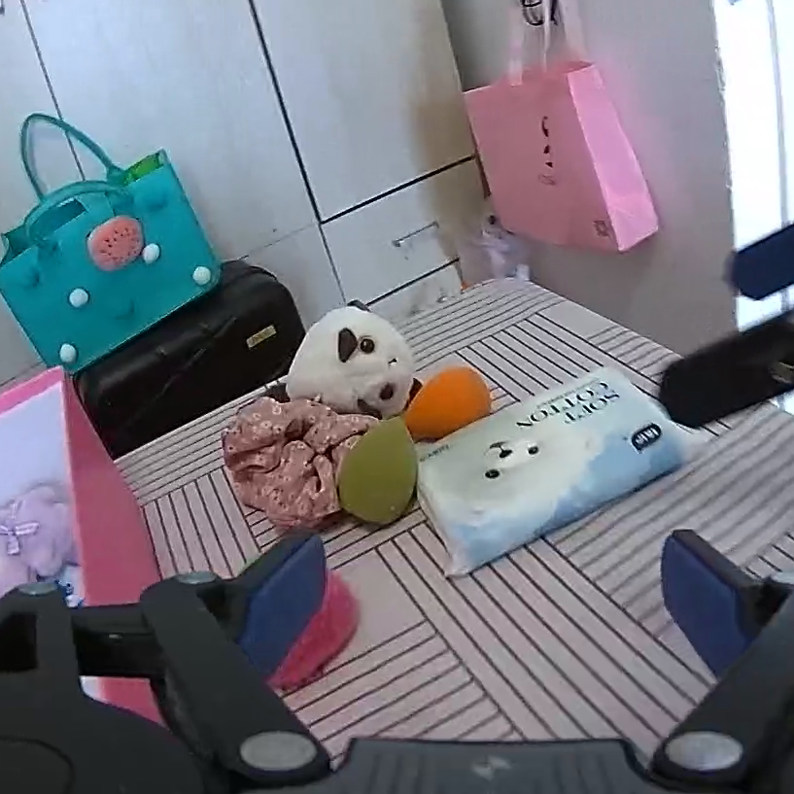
Taking the green sponge near (378,474) as reference, the tissue pack appears on the right side in the photo.
From the camera's view, relative to the white panda plush, the tissue pack is on the right.
For the floral scrunchie to get to the tissue pack, it must be dragged across the image to the right.
To reach the floral scrunchie, the orange sponge near (449,401) would have to move horizontally in the image, toward the left.
